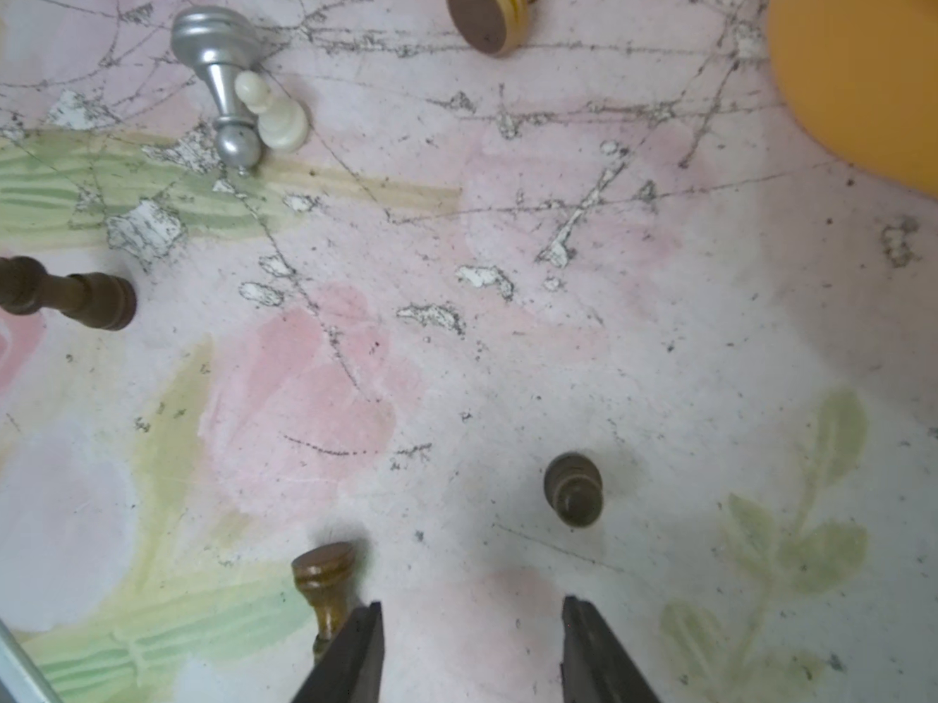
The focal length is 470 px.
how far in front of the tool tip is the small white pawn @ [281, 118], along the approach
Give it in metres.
About 0.099 m

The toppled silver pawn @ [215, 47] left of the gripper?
Yes

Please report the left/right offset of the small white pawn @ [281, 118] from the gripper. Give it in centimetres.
Left: 5.8 cm

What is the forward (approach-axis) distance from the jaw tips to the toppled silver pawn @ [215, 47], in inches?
About 3.9 in

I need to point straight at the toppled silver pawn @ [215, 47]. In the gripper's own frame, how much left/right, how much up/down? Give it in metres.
Left: 0.074 m and up: 0.102 m

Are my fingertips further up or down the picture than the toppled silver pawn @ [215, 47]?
Down

